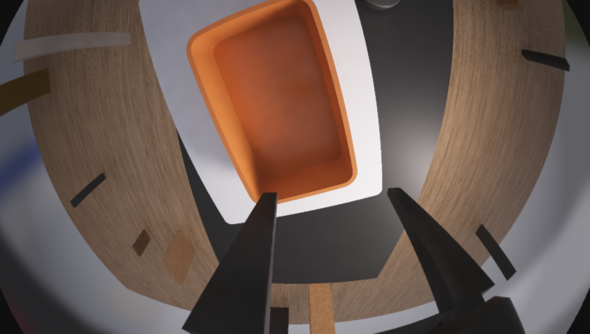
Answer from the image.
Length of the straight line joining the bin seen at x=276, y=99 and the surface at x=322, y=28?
15.0 centimetres
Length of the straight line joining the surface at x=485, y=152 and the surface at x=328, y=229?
212.3 centimetres
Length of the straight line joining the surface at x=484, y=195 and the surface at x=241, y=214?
281.1 centimetres
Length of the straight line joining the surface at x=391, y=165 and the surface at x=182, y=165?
154.9 centimetres
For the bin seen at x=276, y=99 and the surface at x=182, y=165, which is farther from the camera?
the surface at x=182, y=165
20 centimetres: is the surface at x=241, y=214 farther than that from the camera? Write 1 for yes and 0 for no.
1
